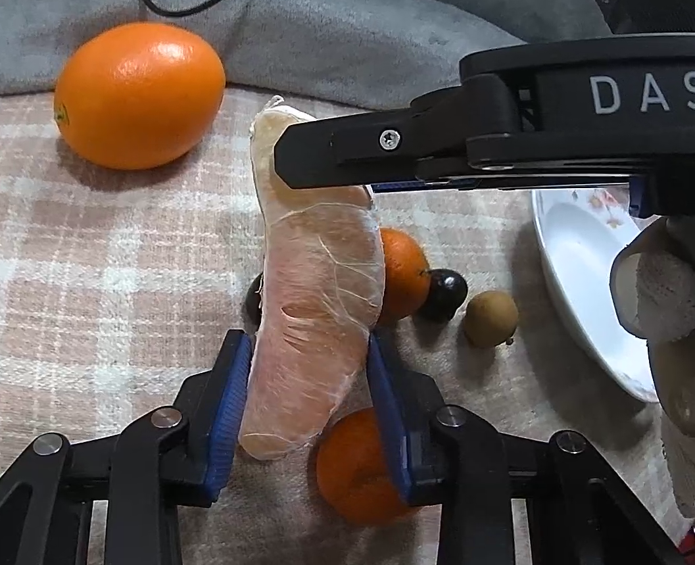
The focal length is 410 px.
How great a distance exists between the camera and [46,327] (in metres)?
0.112

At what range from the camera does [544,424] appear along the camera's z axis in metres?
0.185

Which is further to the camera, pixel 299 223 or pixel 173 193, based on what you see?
pixel 173 193

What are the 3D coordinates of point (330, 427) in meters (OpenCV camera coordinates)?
(-0.005, 0.053, 0.143)

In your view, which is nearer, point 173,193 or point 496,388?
point 173,193

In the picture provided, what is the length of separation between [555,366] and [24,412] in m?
0.251

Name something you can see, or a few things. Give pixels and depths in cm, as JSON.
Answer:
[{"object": "peeled pomelo segment", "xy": [313, 306], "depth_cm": 11.8}, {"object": "large orange", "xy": [139, 95], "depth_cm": 12.1}, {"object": "white plate", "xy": [579, 285], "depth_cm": 25.0}, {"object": "tangerine", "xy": [356, 470], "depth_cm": 11.3}, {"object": "dark round fruit", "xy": [444, 292], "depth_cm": 17.6}, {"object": "brown longan-like fruit", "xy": [491, 318], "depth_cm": 17.4}]

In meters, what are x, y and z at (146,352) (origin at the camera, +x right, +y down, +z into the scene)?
(-0.069, 0.026, 0.126)

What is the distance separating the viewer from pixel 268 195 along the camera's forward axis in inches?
4.80

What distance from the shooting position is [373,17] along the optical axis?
198mm

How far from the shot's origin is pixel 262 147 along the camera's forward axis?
0.120 meters

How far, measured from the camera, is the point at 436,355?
18.0 centimetres

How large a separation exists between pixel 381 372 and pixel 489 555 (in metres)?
0.061

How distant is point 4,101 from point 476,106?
222mm

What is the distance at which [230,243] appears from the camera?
0.530 feet

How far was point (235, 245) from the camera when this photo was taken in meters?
0.162

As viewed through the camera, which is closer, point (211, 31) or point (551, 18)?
point (211, 31)

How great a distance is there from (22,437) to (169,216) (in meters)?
0.106
